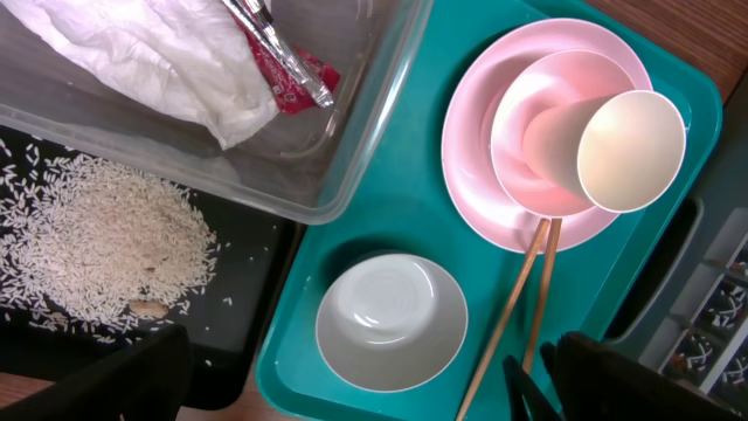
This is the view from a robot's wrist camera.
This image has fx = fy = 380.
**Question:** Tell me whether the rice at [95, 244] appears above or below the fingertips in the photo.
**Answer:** In the photo, the rice at [95, 244] is above the fingertips.

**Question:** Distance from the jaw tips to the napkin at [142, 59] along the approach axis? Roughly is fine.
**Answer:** I'd say 18 cm.

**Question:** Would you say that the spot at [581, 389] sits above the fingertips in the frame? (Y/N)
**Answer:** N.

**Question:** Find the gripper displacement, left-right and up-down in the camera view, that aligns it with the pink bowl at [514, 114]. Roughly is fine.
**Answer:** Move the gripper 11 cm to the right and 1 cm up.

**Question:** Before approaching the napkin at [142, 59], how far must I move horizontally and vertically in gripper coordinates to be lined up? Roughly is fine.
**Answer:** Aligning the claw with the napkin at [142, 59] in gripper coordinates takes 15 cm to the left and 5 cm up.

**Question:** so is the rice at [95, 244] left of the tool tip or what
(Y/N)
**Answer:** Y

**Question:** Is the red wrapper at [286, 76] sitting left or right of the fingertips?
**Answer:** Pretty sure it's left.

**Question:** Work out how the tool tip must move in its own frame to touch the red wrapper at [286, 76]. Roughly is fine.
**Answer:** Using the gripper's own axes, the move from the fingertips to the red wrapper at [286, 76] is 6 cm to the left, 4 cm up and 20 cm forward.

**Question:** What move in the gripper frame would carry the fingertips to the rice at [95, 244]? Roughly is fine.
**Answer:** In the end effector's own frame, reaching the rice at [95, 244] takes a move of 22 cm to the left, 8 cm down and 18 cm forward.

